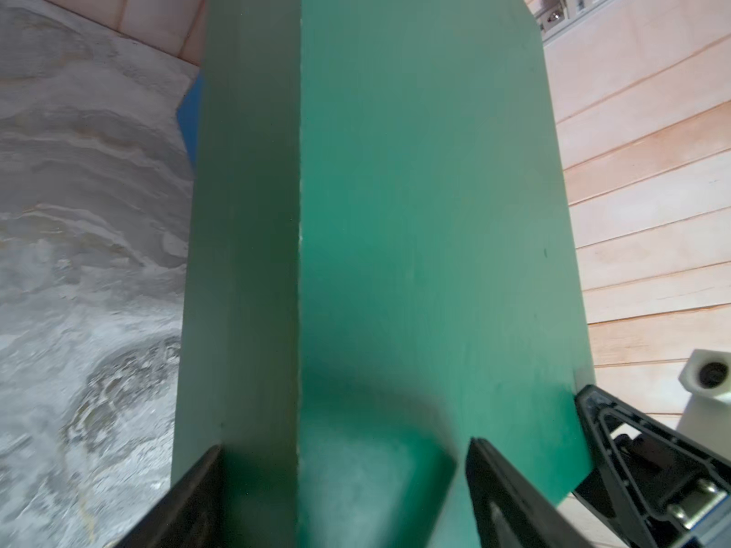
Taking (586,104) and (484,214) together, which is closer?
(484,214)

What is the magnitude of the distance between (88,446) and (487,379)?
11.27 inches

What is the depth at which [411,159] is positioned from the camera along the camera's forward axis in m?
0.10

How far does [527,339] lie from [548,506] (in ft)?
0.27

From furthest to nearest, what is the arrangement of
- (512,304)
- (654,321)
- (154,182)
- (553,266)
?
(654,321) > (154,182) > (553,266) > (512,304)

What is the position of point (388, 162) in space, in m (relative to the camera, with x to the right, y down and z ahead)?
(0.006, -0.030, 0.089)

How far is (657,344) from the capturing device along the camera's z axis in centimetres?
48.5

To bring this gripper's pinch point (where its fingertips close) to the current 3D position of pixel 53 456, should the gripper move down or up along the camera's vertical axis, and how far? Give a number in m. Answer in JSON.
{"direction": "down", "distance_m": 0.068}

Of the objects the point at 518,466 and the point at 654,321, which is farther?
the point at 654,321

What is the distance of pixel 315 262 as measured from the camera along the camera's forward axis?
6.4cm

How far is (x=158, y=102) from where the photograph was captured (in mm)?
320

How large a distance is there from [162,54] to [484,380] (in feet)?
1.47

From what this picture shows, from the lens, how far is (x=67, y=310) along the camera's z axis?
0.742 feet

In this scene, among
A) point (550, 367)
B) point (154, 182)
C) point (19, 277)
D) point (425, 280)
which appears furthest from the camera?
point (154, 182)

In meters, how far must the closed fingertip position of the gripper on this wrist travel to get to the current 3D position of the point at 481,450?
0.04

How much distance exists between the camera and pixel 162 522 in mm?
60

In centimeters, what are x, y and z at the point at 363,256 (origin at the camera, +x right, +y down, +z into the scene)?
(-0.1, -0.4, 7.6)

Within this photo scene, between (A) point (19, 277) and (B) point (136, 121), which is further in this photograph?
(B) point (136, 121)

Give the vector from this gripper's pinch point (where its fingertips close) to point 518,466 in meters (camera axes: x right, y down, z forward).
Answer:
(0.060, 0.014, 0.020)

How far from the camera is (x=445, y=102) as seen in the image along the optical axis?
0.12m

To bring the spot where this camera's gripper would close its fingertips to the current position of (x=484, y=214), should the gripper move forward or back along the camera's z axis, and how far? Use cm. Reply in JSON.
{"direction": "forward", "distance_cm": 3.6}

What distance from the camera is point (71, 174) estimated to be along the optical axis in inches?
9.79

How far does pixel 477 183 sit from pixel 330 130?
0.08 m

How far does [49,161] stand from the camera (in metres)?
0.24

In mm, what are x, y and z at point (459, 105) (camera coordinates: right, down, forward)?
(38, -65, 130)

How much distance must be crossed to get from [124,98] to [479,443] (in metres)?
0.40

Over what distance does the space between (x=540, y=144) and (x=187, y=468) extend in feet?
0.79
